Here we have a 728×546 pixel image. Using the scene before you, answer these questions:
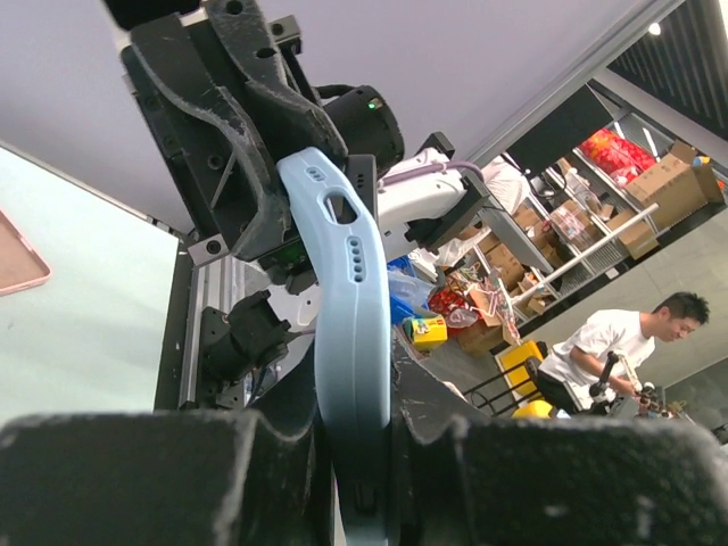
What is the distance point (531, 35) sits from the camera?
724 millimetres

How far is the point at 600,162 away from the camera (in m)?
4.198

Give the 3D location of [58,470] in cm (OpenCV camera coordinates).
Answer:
(-2.2, 1.4, 3.2)

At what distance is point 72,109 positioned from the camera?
2.116 ft

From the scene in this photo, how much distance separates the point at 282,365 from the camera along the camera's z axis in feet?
2.397

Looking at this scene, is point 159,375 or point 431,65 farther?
point 431,65

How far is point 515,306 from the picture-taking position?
14.031 feet

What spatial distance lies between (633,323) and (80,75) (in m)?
2.514

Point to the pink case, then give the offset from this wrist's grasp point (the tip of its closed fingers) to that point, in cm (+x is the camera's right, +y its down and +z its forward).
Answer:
(16, 257), offset (-40.2, -3.9, 35.6)

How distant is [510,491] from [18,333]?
574 millimetres

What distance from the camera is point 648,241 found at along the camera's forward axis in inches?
154.80

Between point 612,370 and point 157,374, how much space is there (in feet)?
7.091

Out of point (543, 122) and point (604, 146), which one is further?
point (604, 146)

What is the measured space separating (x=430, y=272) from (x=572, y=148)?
0.731 meters

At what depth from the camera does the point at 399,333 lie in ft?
3.338

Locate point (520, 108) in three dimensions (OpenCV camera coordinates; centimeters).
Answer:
(28.0, -30.8, 81.2)

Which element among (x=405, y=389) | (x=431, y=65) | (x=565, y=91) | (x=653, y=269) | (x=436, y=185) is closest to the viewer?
(x=405, y=389)

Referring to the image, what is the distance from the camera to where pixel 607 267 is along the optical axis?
4111 mm
